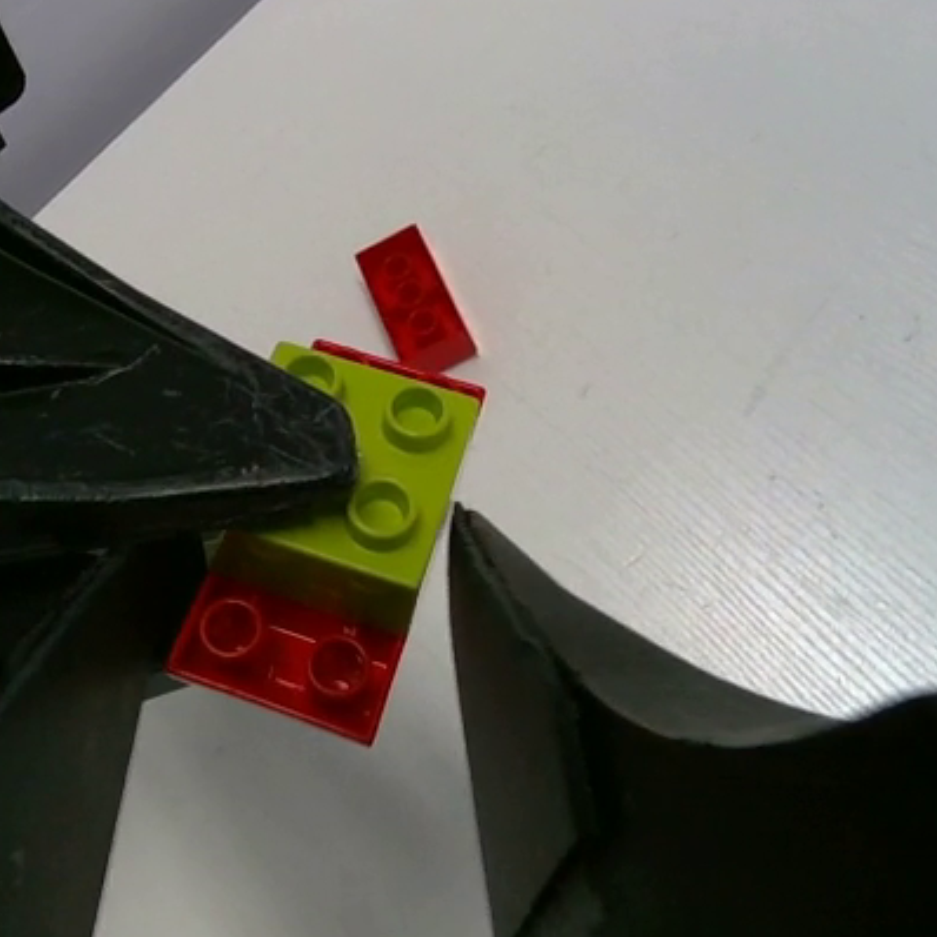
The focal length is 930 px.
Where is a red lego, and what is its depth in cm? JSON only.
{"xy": [413, 297], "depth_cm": 40.7}
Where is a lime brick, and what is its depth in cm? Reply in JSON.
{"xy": [354, 559], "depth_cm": 11.8}
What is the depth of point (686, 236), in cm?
38.9
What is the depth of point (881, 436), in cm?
33.1
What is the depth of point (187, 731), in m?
0.385
